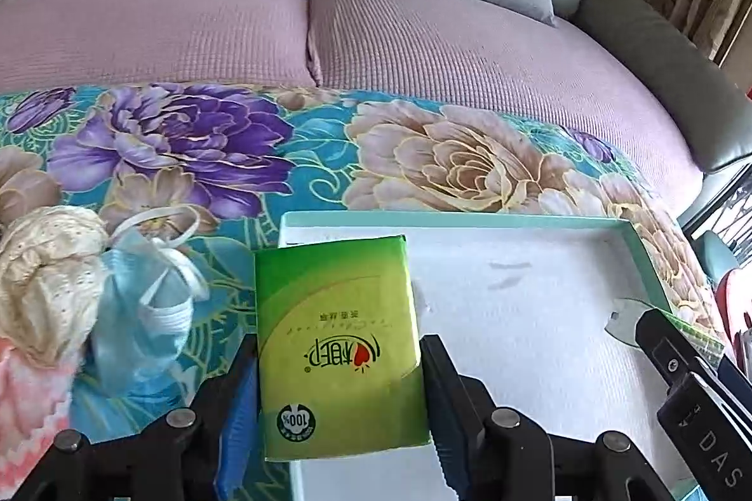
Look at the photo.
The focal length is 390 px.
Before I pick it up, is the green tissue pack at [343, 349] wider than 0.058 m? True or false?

False

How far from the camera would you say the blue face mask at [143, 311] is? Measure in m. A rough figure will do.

Approx. 0.16 m

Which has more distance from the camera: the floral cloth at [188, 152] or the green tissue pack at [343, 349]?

The floral cloth

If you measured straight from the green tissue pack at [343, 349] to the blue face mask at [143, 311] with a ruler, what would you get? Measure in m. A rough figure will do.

Approx. 0.11 m

